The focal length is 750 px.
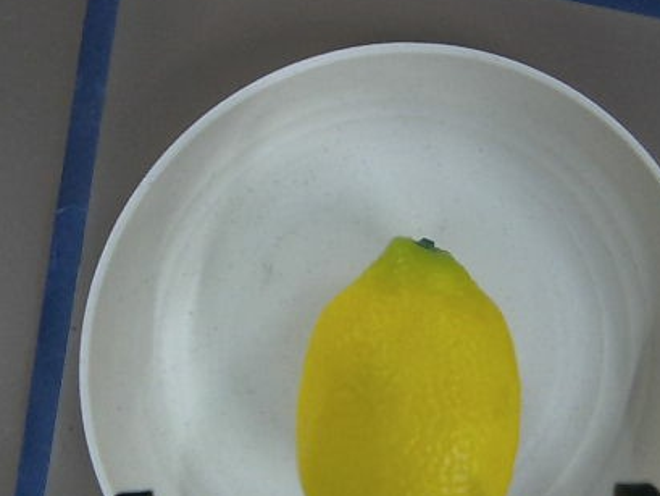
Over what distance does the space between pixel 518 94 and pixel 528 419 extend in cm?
11.2

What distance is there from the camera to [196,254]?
0.245m

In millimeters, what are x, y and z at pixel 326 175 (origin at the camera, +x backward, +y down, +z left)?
(-248, -24, 1)

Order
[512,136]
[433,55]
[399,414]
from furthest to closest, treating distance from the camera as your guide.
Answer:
1. [512,136]
2. [433,55]
3. [399,414]

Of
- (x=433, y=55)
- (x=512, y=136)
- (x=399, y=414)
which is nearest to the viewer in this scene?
(x=399, y=414)

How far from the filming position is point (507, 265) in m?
0.258

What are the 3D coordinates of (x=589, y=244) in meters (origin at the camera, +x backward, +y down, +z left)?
(-0.255, -0.001, -0.088)

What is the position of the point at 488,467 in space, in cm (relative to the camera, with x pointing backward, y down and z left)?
(-19.6, 5.7, -4.1)

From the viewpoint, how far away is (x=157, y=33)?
0.244 m

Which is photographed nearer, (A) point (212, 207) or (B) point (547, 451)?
(A) point (212, 207)

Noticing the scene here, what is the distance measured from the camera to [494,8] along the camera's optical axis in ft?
0.826

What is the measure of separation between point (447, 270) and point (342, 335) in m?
0.035

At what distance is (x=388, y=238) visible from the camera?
0.253 meters

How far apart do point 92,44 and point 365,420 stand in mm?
148

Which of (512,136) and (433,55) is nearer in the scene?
(433,55)

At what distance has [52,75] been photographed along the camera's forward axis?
24.2 cm

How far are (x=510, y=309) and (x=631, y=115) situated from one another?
7.9 centimetres

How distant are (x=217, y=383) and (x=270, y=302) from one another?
0.106 feet

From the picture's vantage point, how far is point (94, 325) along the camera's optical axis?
0.222 m

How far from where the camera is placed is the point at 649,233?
0.813 feet

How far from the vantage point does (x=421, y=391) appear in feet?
0.637

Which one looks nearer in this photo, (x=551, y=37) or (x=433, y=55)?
(x=433, y=55)

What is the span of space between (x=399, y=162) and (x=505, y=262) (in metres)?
0.051
